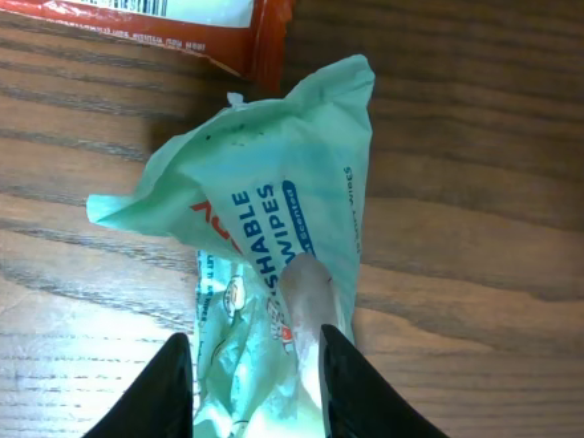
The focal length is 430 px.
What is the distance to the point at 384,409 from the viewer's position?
0.063 metres

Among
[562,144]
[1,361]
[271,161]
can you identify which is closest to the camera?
[271,161]

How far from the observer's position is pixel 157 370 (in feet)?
0.244

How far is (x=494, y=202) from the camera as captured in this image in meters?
0.150

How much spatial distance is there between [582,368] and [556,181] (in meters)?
0.070

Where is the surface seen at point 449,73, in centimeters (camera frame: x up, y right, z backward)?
(4.6, 4.9, -13.9)

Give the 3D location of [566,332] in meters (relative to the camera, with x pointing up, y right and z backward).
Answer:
(-0.040, 0.097, -0.165)

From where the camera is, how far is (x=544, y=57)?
0.473ft

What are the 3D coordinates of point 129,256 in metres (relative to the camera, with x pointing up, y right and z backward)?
(-0.012, -0.051, -0.131)

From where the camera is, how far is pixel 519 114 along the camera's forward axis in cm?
14.6

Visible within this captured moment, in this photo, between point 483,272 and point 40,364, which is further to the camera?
point 483,272

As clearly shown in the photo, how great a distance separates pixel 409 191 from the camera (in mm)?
144

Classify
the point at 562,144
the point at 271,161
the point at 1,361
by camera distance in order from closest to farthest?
the point at 271,161
the point at 1,361
the point at 562,144

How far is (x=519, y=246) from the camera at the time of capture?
15.5cm

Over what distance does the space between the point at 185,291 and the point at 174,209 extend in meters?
0.047

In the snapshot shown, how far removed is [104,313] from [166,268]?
25 millimetres

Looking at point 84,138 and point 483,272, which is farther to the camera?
point 483,272

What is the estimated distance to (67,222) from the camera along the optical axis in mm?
124

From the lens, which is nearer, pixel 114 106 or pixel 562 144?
pixel 114 106

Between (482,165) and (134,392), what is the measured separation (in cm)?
12.6

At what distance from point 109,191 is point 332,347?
0.082 meters

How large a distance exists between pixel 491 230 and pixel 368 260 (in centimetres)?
4.3

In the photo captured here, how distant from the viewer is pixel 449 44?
138 mm
